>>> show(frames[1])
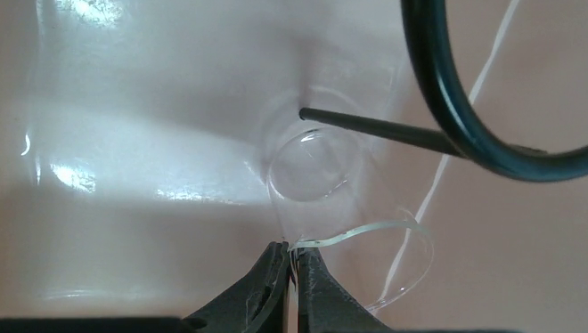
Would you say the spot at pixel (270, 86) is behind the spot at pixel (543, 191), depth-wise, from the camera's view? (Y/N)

Y

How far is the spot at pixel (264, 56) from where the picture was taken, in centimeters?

16.8 centimetres

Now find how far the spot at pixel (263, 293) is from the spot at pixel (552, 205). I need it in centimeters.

10.3 centimetres

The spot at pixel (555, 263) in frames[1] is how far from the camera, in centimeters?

12.0 centimetres

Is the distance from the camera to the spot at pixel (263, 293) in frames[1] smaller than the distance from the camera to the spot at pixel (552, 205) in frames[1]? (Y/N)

Y

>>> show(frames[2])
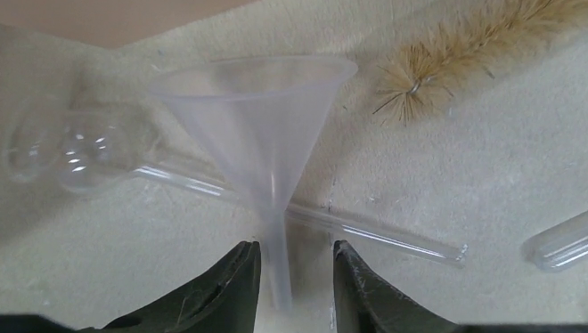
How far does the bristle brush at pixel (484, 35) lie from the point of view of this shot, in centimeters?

14.3 centimetres

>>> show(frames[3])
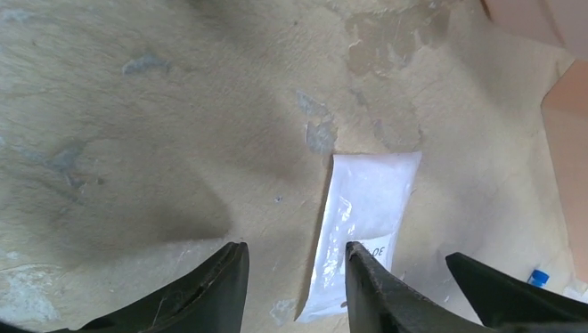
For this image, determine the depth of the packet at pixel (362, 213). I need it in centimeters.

19.0 centimetres

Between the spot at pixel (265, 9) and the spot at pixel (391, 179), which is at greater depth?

the spot at pixel (391, 179)

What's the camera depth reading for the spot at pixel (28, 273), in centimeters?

12.5 centimetres

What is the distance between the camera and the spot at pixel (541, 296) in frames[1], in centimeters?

12.3 centimetres

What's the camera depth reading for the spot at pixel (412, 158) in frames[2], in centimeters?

15.2 centimetres

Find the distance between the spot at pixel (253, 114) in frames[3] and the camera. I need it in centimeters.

14.3 centimetres

